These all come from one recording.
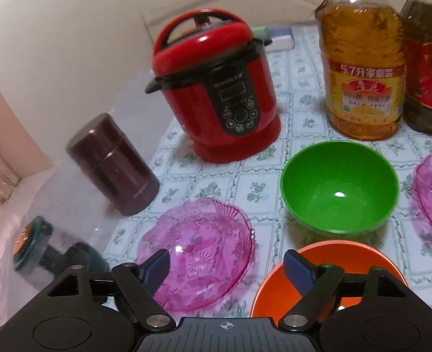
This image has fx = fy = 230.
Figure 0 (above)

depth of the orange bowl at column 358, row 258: 7.2 in.
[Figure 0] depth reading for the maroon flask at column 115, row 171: 15.9 in.
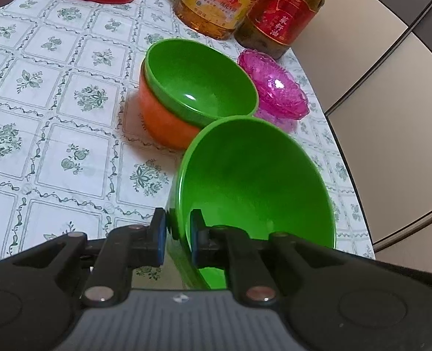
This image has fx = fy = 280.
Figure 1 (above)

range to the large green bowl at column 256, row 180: 9.3 in.
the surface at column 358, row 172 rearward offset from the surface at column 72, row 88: 43.3 in.
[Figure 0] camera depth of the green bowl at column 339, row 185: 12.0 in.
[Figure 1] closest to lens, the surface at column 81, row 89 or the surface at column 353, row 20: The surface at column 81, row 89.
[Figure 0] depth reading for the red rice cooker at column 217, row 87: 13.9 in.
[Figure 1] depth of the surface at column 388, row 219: 47.1 in.
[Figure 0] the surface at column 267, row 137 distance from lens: 17.9 in.
